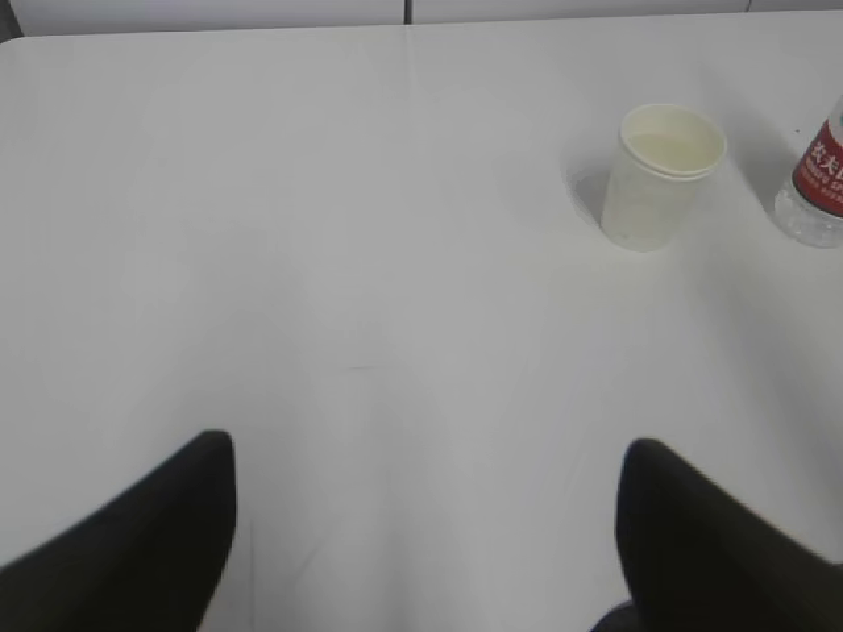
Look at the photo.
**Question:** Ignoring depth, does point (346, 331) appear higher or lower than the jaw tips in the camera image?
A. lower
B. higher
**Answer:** B

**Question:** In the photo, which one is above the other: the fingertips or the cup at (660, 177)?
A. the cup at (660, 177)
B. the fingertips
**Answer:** A

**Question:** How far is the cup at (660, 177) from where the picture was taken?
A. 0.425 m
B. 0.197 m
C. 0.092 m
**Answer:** A

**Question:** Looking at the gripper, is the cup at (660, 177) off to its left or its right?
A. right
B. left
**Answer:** A

